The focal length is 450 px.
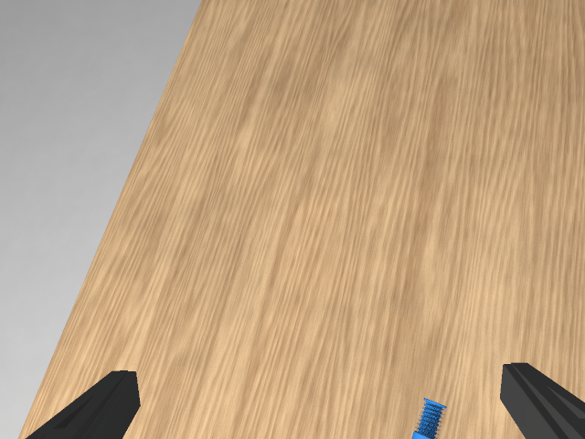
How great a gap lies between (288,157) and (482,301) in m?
0.151

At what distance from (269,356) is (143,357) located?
7.9 cm

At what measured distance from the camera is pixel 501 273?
9.67 inches

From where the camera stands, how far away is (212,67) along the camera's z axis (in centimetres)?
35.5

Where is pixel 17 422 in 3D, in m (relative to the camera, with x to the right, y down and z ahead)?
(-0.555, 0.410, 0.941)

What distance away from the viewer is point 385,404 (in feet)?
0.774

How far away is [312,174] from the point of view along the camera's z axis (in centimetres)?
29.8

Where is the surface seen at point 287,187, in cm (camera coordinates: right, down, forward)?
(-0.3, -2.1, 29.9)

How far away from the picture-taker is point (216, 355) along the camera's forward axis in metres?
0.268

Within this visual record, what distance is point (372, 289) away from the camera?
260 millimetres

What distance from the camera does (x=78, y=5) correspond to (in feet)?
4.617

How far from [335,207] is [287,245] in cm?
3.8

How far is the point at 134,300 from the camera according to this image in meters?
0.295

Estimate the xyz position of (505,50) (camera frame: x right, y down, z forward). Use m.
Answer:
(0.142, -0.113, 0.297)

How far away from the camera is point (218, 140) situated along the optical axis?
32.7 cm

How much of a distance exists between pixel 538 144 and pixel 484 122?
35 millimetres
